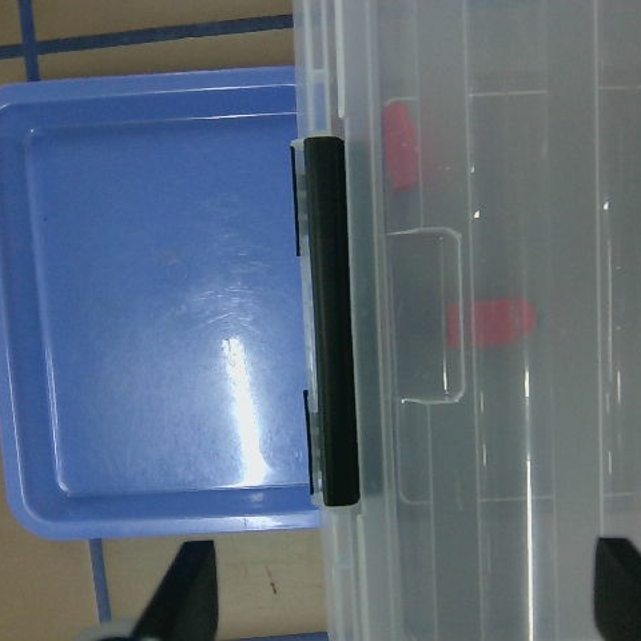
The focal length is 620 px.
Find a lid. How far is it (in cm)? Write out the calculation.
Location: (142, 279)
Edges: (131, 78), (159, 533)
Size in the image = √((159 - 131)² + (533 - 78)²) = 456 px
True size ≈ 33.3 cm
Distance from the camera = focal length × true size / size in the image = 620 × 33.3 / 456 = 45.3 cm
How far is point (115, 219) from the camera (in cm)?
46.4
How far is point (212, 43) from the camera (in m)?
0.456
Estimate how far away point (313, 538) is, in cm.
48.4
